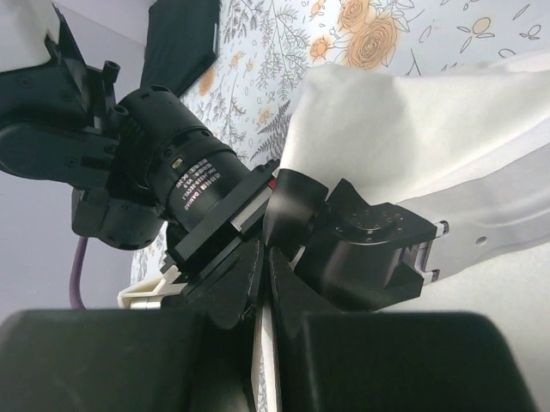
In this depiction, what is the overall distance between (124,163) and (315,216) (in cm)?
14.0

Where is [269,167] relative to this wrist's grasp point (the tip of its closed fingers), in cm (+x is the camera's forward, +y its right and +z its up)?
(3.2, 0.2, 4.0)

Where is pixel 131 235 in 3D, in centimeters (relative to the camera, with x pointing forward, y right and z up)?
(26.0, -10.6, -2.1)

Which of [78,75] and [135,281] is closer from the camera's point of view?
[78,75]

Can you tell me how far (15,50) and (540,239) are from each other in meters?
0.250

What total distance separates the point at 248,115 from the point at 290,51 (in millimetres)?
77

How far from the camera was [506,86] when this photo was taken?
0.530 feet

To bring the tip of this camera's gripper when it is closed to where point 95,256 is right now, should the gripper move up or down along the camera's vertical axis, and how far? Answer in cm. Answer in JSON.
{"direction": "down", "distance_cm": 5.9}

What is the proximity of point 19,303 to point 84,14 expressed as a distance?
0.553 meters

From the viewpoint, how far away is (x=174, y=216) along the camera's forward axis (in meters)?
0.215

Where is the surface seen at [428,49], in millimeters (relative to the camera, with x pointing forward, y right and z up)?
(211, 101, 101)

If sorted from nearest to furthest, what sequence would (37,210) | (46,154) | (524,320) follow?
(524,320), (46,154), (37,210)

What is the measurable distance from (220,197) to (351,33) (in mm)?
179

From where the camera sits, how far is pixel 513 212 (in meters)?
0.157

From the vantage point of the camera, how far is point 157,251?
18.82 inches

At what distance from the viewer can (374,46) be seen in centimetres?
24.5

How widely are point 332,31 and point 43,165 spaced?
0.240 metres

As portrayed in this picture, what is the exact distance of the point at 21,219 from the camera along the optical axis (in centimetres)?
49.3

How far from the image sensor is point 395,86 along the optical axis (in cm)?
19.3

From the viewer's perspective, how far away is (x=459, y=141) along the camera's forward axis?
17.3 centimetres

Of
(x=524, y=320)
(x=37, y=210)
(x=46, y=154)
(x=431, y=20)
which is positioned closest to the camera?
(x=524, y=320)

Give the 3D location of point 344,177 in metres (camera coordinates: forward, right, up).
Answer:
(0.178, 0.040, 0.017)

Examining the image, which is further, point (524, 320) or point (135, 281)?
point (135, 281)

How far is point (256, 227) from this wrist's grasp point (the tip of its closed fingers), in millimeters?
34

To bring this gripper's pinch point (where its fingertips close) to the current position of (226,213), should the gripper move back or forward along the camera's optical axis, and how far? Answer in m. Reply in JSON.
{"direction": "forward", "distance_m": 0.031}

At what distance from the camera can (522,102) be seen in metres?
0.158
